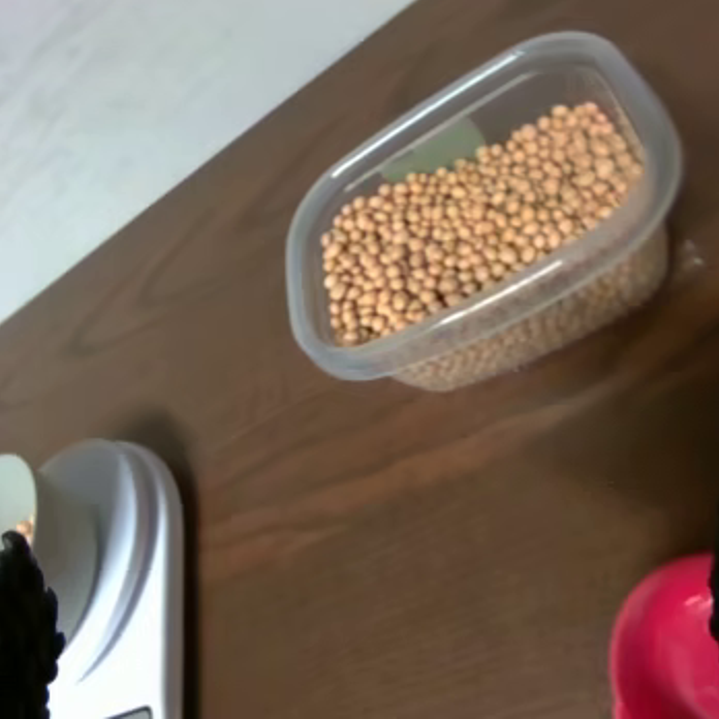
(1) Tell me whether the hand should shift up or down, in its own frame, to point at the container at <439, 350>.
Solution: down
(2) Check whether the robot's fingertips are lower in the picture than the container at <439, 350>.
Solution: yes
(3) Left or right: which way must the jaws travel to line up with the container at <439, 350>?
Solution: right
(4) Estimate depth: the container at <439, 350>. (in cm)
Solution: 24.5
